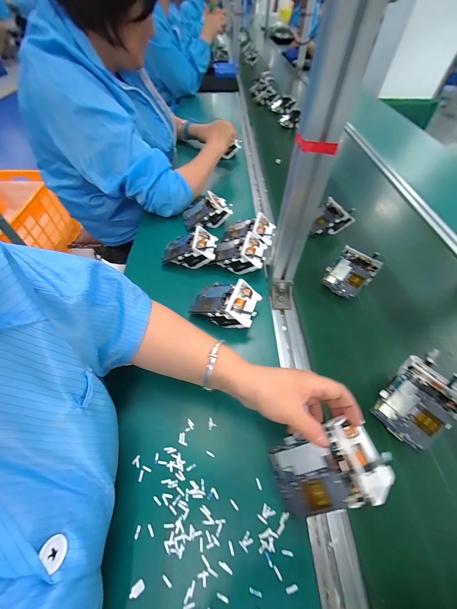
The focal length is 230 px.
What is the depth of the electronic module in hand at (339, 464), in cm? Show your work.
Endpoints: (274, 476), (391, 455)
Physical size: about 13.3 cm
Apparent size = sqrt((391 - 274)^2 + (476 - 455)^2) = 119 px
Depth = focal length * physical size / apparent size = 230 * 13.3 / 119 = 25.7 cm
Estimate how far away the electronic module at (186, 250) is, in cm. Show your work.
Endpoints: (166, 247), (216, 247)
Physical size: about 10.8 cm
Apparent size = 216 - 166 = 50 px
Depth = focal length * physical size / apparent size = 230 * 10.8 / 50 = 49.7 cm
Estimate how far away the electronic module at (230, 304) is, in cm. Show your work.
Endpoints: (195, 300), (261, 300)
Physical size: about 11.9 cm
Apparent size = 261 - 195 = 66 px
Depth = focal length * physical size / apparent size = 230 * 11.9 / 66 = 41.5 cm
